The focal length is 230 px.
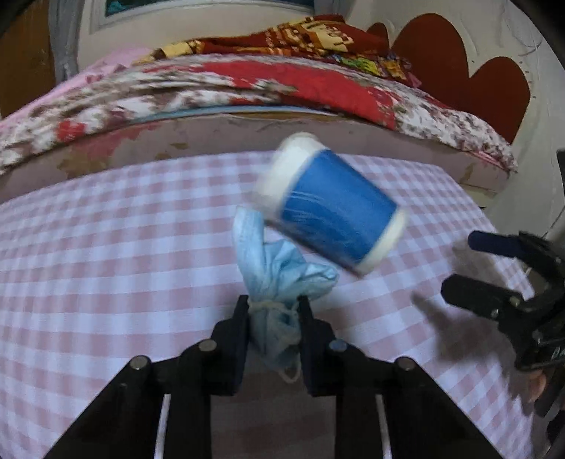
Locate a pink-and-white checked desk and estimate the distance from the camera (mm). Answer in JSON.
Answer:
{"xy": [91, 252], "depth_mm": 130}

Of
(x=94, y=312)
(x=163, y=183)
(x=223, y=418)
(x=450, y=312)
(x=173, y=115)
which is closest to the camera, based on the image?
(x=223, y=418)

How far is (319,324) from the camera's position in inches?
3.51

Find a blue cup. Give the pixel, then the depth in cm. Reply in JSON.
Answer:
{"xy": [330, 211], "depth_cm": 12.6}

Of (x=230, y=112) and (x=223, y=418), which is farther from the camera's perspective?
(x=230, y=112)

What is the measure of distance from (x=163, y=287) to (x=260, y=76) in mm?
292

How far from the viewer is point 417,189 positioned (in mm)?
252

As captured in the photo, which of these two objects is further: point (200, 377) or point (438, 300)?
point (438, 300)

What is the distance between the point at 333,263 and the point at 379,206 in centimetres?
5.3

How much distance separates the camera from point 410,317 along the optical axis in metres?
0.131

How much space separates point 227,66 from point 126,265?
1.017ft

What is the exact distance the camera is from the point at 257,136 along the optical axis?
0.288m

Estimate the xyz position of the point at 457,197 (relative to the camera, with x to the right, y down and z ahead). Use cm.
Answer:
(25.7, -5.2, 26.3)

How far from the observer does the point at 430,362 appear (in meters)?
0.108

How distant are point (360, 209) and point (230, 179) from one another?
0.424 feet

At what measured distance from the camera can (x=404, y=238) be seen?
185 millimetres

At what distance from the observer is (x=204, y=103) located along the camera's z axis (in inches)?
9.74

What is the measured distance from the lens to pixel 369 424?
3.9 centimetres

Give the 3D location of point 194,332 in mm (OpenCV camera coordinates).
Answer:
(-48, 56, 110)

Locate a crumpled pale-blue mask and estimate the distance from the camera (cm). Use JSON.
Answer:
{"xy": [278, 267], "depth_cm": 10.9}
